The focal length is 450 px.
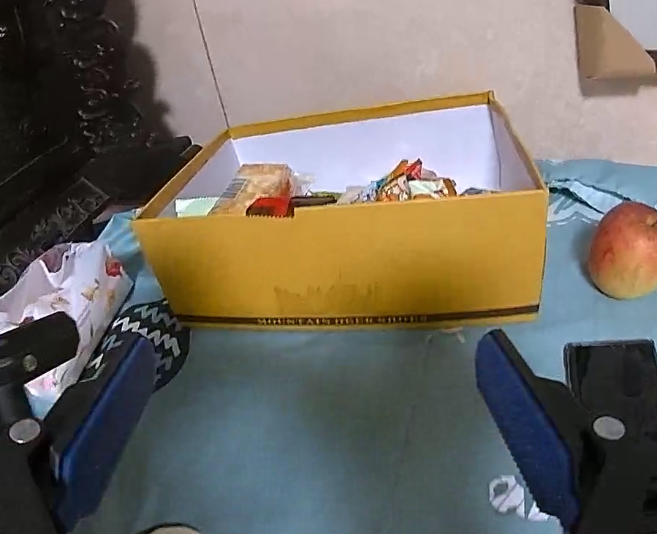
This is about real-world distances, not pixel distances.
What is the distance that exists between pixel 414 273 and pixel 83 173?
20.25 inches

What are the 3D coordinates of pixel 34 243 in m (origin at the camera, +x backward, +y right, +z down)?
(-0.477, -0.367, -0.019)

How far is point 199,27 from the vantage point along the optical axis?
520 mm

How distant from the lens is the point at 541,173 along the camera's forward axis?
1.564 feet

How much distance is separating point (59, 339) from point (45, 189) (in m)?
0.495

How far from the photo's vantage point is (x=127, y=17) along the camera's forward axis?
20.81 inches

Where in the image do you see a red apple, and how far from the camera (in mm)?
[632, 250], 285 mm

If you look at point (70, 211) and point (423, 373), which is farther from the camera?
point (70, 211)

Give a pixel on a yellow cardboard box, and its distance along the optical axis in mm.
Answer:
(360, 261), 325 mm

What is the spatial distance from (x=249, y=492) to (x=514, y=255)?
242 mm

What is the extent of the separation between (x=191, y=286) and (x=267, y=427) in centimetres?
14.2

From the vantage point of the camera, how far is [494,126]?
1.479ft

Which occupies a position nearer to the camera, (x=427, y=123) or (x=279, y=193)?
(x=279, y=193)

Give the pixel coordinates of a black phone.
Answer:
(616,389)

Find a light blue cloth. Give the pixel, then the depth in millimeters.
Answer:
(338, 440), 292 millimeters

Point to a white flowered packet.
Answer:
(61, 301)

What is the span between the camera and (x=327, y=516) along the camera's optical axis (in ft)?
0.808

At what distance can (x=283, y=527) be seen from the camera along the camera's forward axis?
24.4cm

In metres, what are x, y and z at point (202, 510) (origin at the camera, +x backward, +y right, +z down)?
(-0.259, -0.081, 0.164)

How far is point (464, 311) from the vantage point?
341 mm

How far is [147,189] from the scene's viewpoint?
595 mm

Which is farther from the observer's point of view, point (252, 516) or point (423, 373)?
point (423, 373)
